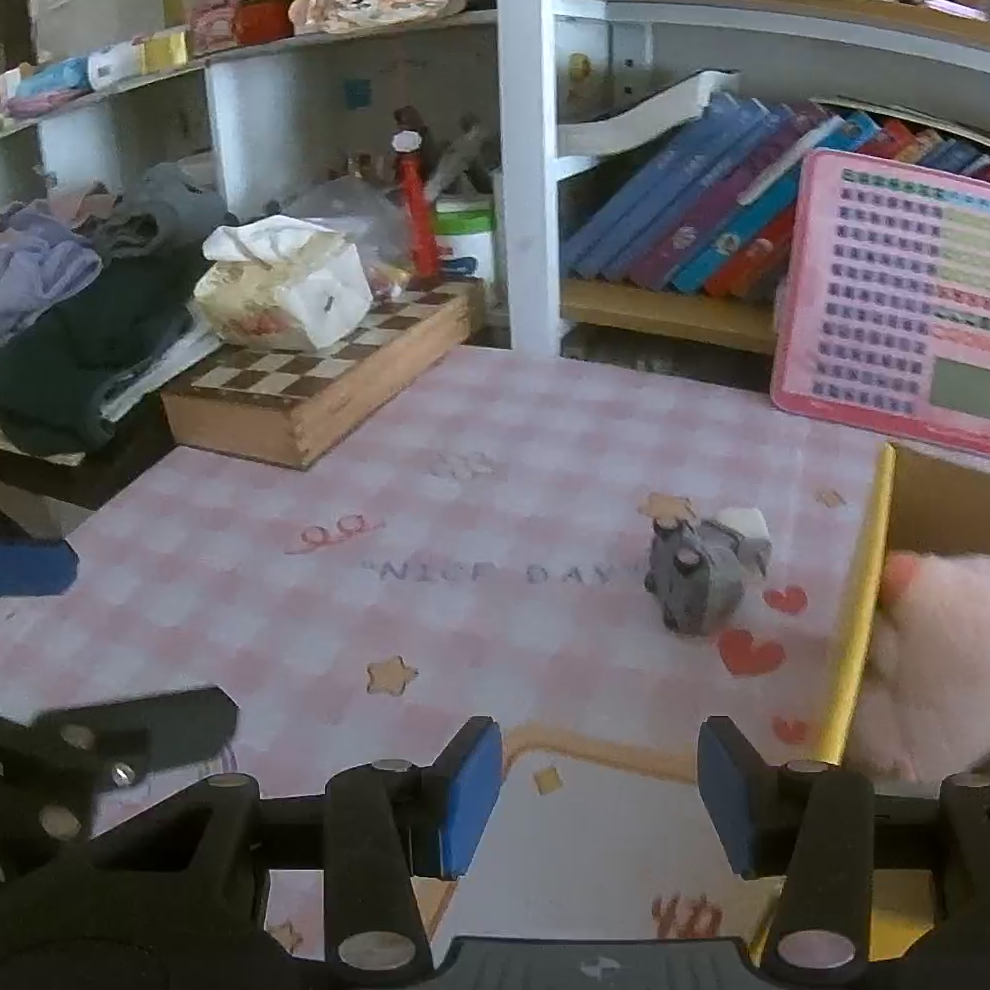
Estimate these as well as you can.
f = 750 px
Width of the small grey toy please. Measure in inches. 2.0 inches.
What's the distance to the yellow cardboard box from the camera position in inches? 9.1 inches.
Tell me the distance from the viewpoint to the pink plush. Measure in inches. 10.1 inches.
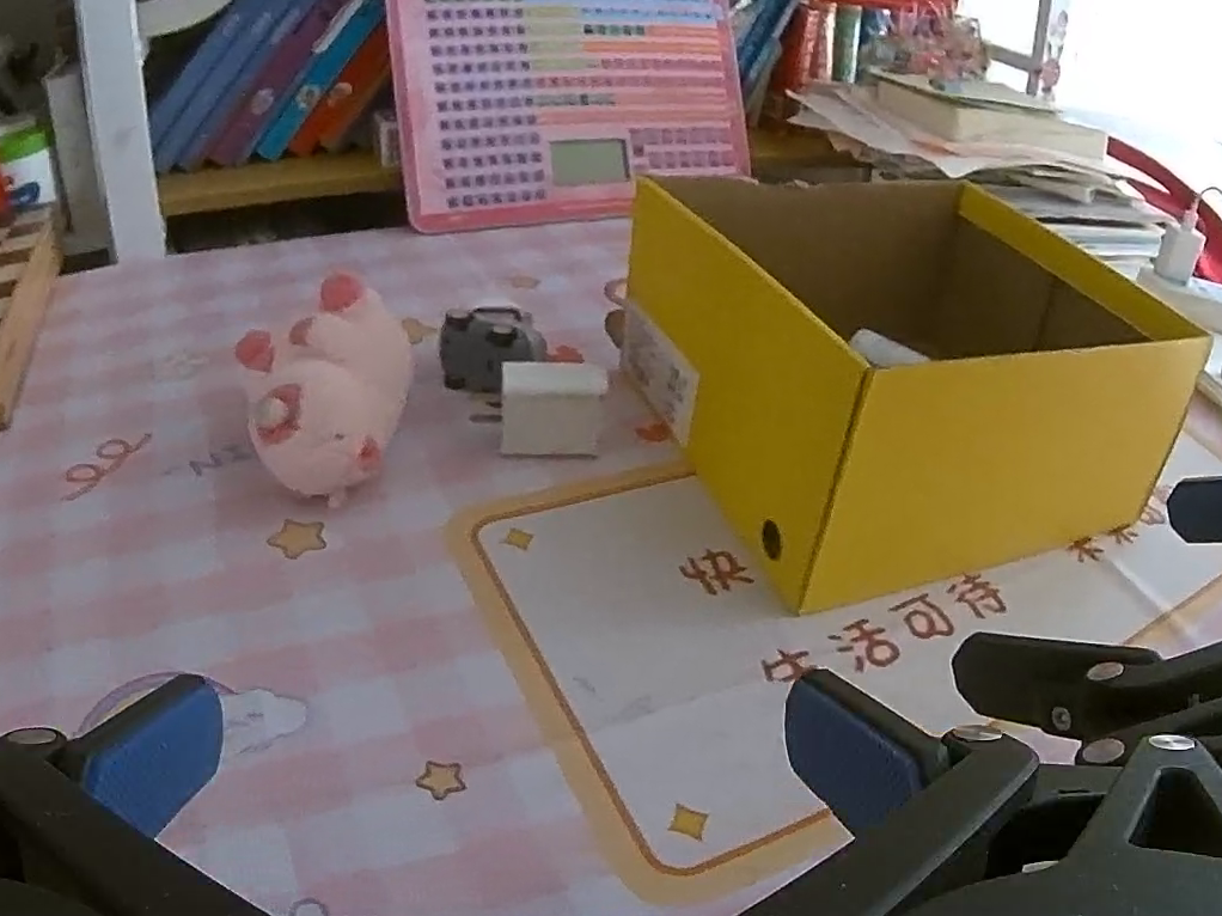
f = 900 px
Width of the white block please. Measure in inches. 2.0 inches.
What's the distance to the pink keyboard toy near (568, 102) from the camera position in inches? 28.1 inches.
Tell me the distance from the viewpoint to the small grey toy near (490, 347). Measure in inches. 18.8 inches.
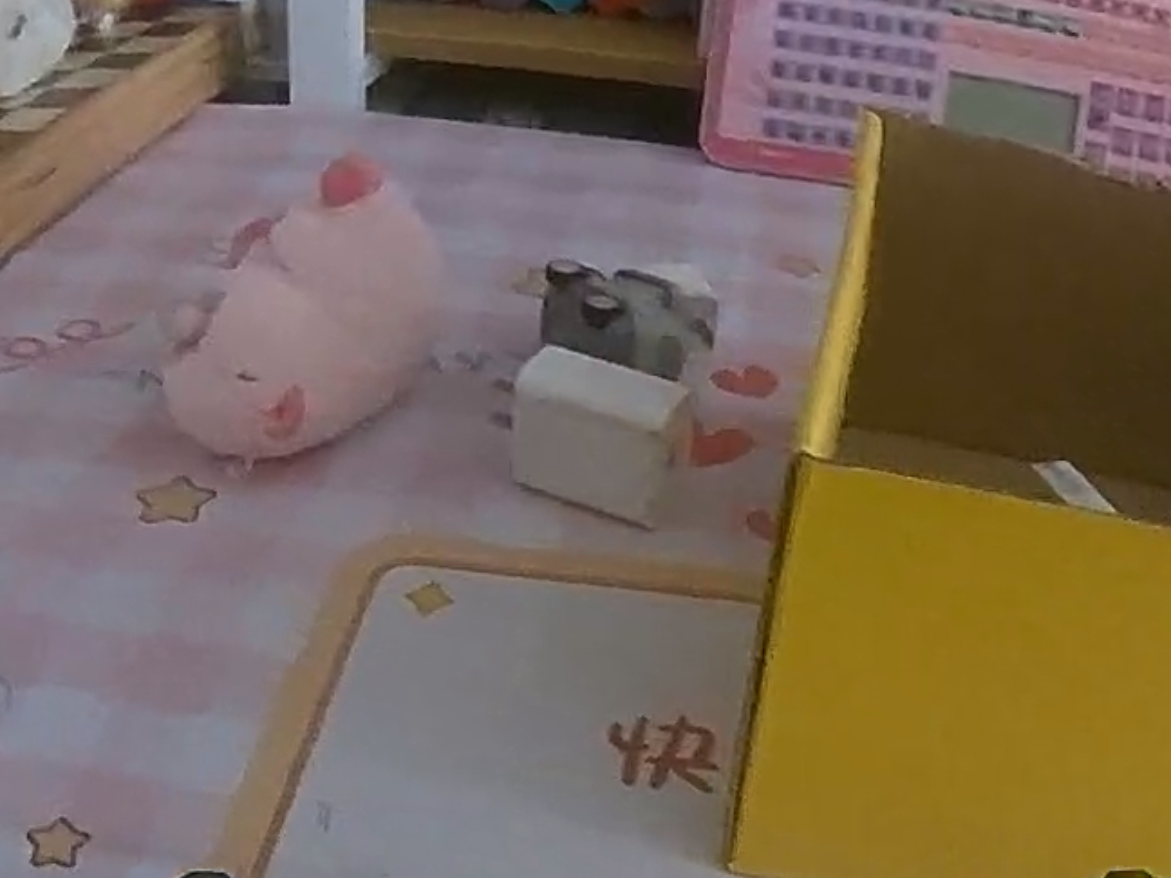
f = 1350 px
What's the distance to the pink plush pig from the camera position in inches? 16.3 inches.
Tell me the distance from the viewpoint to the small grey toy. Measure in inches. 18.0 inches.
